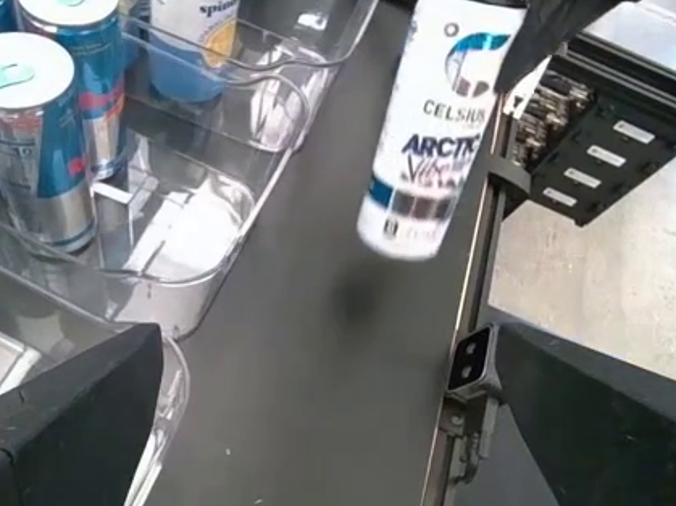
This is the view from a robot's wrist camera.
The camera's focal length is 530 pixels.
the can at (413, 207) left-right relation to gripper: right
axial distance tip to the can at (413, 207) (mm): 202
